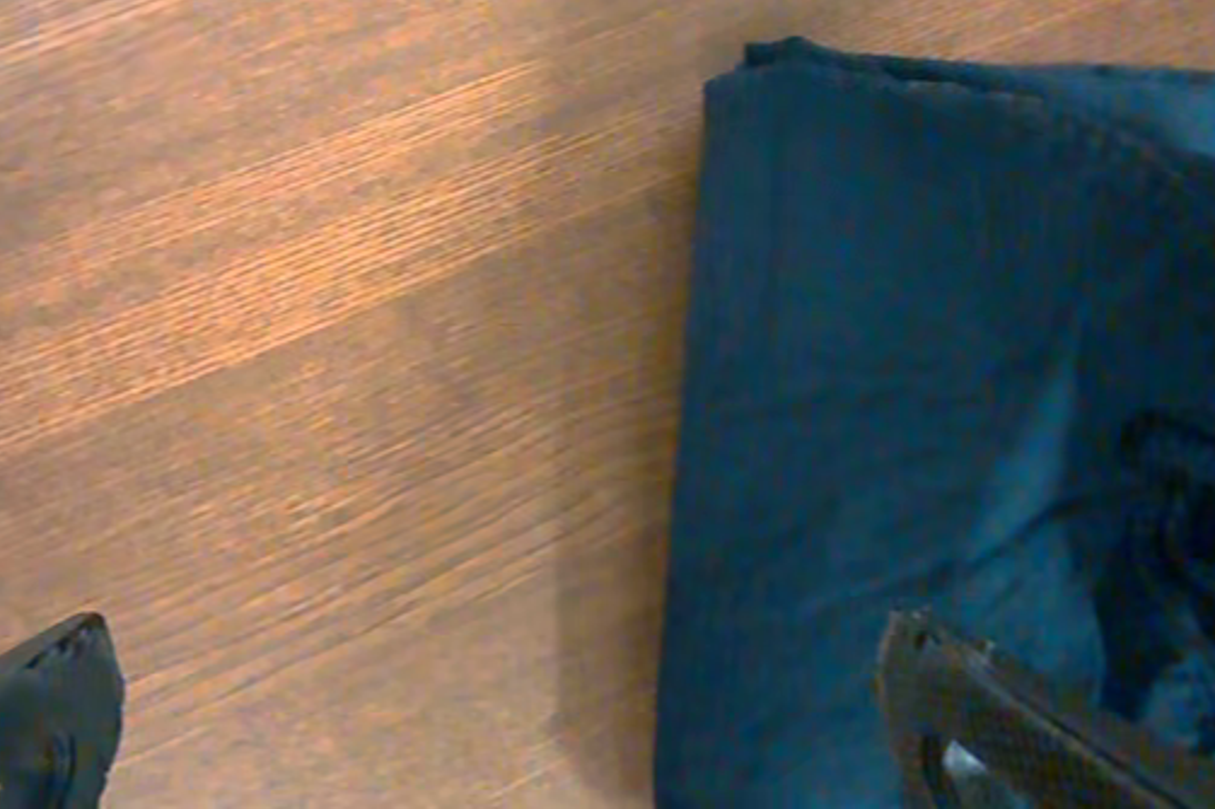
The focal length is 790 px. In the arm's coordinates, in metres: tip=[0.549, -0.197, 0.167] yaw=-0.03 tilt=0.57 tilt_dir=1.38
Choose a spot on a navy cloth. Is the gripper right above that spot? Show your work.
Navy cloth: at (981, 278)
Spot straight below the gripper: (450, 530)
Error right in the image ≈ 0.183 m
Error up in the image ≈ 0.089 m
Image right, in the arm's axes = (cos(yaw), sin(yaw)) = (cos(-0.03), sin(-0.03)) = (1.000, -0.030)
Image up, in the arm's axes = (-sin(yaw), cos(yaw)) = (0.030, 1.000)
Move = error right × image right + error up × image up = 0.183 × (1.000, -0.030) + 0.089 × (0.030, 1.000) = (0.186, 0.084) m
Goal = tip + move = (0.549, -0.197) + (0.186, 0.084) = (0.735, -0.113) m
Distance to move = √(0.186² + 0.084²) = 0.204 m
Lined up (within 0.02 m)? 0.204 ≥ 0.02, so no
